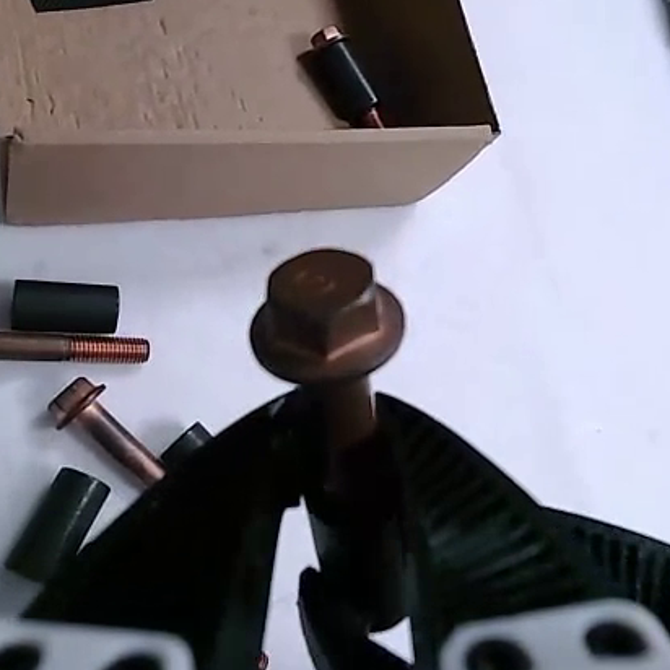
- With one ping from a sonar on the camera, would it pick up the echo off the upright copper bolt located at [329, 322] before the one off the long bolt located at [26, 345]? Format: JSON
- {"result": "yes"}
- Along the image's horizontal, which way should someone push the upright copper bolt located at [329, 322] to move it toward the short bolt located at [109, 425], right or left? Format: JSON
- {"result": "left"}
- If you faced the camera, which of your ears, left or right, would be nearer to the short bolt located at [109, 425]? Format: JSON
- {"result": "right"}
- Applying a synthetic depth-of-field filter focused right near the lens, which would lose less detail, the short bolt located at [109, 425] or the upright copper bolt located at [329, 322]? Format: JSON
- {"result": "the upright copper bolt"}
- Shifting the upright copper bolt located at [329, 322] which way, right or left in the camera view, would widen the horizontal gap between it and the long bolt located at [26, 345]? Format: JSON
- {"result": "right"}
